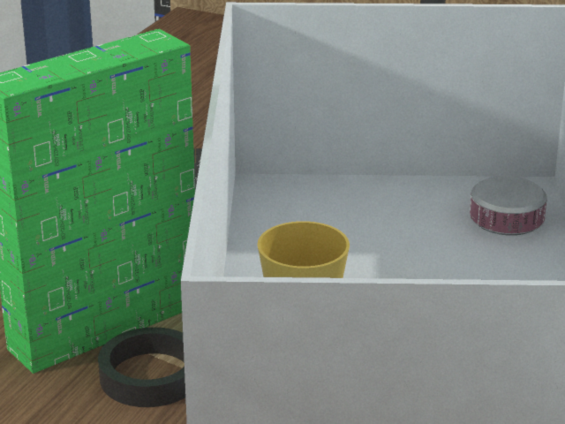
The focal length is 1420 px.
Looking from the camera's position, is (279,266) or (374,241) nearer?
(279,266)

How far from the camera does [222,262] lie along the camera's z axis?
1.50 metres

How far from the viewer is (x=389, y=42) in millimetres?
1634

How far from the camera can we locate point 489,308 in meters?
1.10

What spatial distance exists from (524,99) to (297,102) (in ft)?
0.87

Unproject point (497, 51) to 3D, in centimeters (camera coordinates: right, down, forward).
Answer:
(24.8, -18.5, 163.6)

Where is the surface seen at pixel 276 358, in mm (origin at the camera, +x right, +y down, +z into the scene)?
(-5, 116, 1132)

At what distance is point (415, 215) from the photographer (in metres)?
1.63

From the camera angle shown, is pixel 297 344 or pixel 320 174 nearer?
pixel 297 344

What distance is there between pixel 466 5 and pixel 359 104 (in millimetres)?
171

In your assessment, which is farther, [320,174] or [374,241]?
[320,174]

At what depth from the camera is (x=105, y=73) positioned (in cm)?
128.0

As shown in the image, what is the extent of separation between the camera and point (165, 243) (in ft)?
4.61

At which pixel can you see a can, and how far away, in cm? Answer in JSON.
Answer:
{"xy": [508, 205], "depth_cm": 157.9}

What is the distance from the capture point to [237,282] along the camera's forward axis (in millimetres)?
1098

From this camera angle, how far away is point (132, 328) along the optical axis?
1.42 m

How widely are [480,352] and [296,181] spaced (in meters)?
0.61

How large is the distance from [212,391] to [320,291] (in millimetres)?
131
